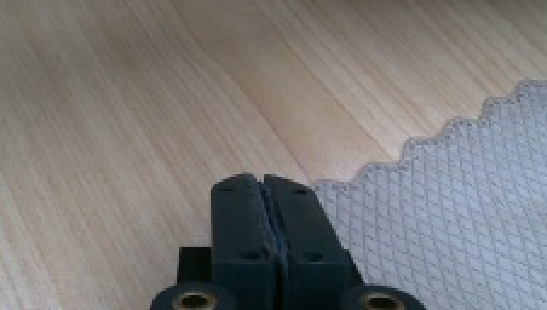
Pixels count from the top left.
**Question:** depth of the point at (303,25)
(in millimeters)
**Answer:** It's about 156 mm away.

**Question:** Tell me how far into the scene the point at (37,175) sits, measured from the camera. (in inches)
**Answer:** 4.5 in from the camera.

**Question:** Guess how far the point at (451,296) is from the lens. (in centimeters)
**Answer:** Estimated at 10.1 cm.

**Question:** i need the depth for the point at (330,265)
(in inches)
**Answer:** Looks like 3.0 in.

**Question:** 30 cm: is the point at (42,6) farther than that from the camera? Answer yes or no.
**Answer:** no

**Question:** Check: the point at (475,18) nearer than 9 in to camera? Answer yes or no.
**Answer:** yes

